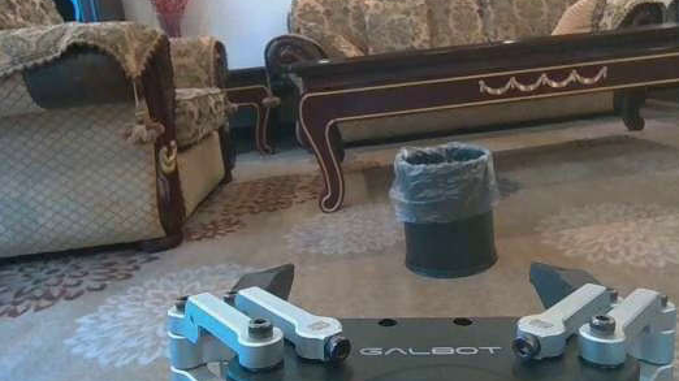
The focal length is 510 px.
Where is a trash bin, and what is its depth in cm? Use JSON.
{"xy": [444, 189], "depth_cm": 112.9}
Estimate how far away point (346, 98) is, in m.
1.70
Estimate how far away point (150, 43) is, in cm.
139.3
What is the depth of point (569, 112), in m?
3.00
